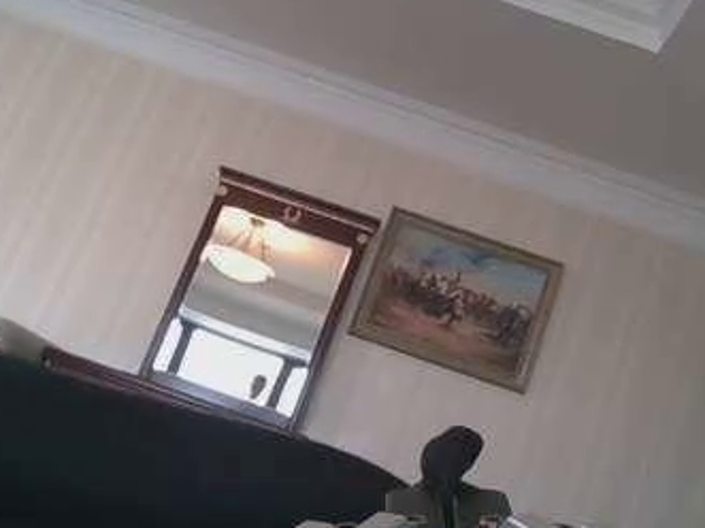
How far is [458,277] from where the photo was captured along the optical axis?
3.66 metres

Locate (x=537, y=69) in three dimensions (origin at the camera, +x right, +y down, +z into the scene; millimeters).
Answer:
(727, -759, 3272)

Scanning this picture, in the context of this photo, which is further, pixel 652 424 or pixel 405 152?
pixel 405 152

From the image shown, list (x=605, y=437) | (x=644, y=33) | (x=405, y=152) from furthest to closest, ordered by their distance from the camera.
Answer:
1. (x=405, y=152)
2. (x=605, y=437)
3. (x=644, y=33)

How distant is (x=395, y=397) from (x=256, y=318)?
0.68 metres

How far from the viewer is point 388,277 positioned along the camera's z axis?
366.0 cm

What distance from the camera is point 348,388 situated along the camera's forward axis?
354.1 cm

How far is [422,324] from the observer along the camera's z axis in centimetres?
360.4

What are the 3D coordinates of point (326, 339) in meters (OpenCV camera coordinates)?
(-0.104, 0.325, 3.553)

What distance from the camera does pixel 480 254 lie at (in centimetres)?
369.0

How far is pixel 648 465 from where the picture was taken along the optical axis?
11.280ft

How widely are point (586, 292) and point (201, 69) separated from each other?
2037mm

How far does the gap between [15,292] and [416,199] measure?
70.26 inches

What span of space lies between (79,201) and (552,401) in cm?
224.9

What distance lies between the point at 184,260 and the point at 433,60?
1.37 meters

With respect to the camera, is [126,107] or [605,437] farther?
[126,107]

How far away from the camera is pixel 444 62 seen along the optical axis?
3.47 metres

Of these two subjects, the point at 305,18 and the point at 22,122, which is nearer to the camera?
the point at 305,18

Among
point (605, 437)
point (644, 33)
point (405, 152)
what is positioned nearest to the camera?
point (644, 33)

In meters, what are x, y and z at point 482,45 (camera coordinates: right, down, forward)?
(0.508, -0.845, 3.270)

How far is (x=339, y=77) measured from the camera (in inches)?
153.25

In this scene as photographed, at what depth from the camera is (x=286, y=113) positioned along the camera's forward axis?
3.90 meters

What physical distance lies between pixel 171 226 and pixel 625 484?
225.4 cm
